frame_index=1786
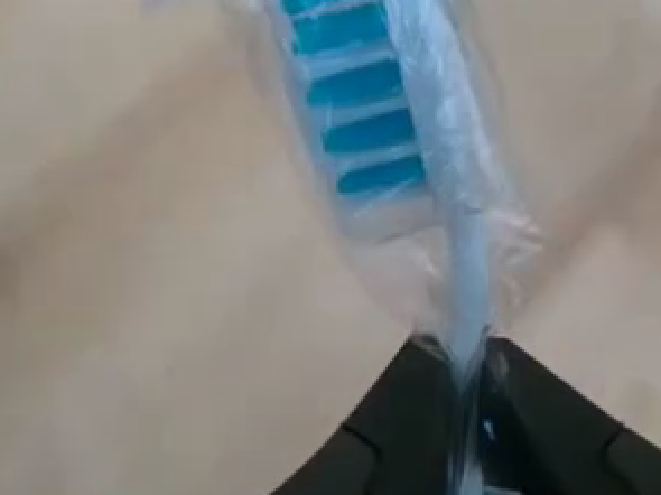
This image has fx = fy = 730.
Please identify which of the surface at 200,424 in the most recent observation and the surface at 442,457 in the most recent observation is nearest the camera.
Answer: The surface at 442,457 in the most recent observation
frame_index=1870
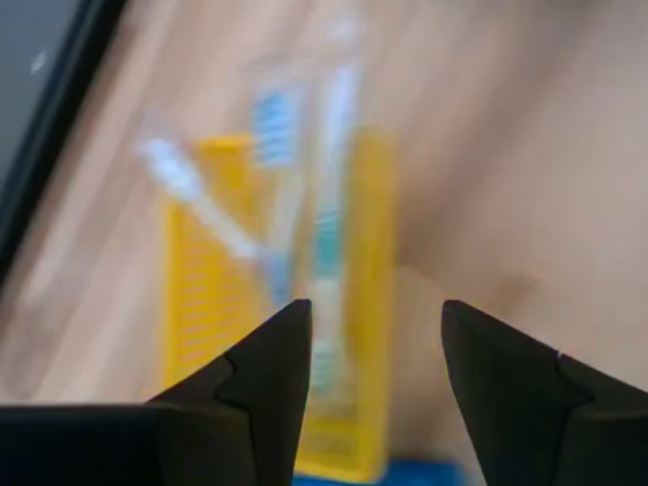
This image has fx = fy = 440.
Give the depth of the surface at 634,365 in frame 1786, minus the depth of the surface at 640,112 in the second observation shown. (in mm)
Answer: 48 mm
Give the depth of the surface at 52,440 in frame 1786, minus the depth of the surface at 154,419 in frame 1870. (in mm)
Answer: 182 mm
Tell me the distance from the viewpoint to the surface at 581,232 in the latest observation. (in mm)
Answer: 202 mm
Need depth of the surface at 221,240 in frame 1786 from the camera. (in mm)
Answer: 233 mm
